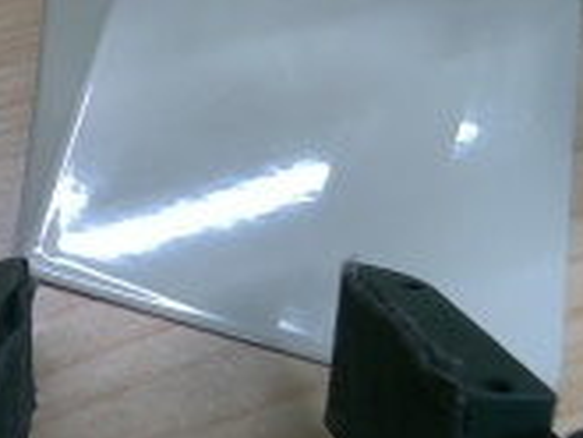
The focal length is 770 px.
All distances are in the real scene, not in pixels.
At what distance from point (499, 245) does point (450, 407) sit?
2.15 inches

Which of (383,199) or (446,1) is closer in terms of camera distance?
(383,199)

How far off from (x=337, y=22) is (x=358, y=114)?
20 millimetres

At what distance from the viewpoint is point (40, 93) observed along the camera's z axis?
0.405ft

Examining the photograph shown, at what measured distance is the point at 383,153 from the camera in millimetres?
125

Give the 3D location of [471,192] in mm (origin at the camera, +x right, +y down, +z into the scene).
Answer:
(26, -4, 127)

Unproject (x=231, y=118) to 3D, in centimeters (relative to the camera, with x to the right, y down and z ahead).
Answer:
(-1.0, -1.5, 12.0)

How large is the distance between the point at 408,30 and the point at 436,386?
0.268 feet

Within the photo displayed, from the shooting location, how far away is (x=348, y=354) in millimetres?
94

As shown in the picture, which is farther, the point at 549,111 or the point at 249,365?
the point at 549,111

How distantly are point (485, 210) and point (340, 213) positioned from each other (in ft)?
0.08

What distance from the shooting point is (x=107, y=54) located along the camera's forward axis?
12.1 cm

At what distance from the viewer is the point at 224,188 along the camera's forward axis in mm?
112

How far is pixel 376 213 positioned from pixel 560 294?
0.125 feet

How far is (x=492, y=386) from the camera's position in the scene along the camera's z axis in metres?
0.07

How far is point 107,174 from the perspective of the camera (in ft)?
0.35

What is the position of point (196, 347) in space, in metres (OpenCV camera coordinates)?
(-0.014, 0.019, 0.114)

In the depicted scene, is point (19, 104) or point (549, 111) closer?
point (19, 104)

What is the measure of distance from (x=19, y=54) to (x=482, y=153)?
7.7cm

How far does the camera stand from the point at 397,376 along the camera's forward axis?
8.2cm

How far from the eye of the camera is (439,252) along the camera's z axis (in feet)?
0.39
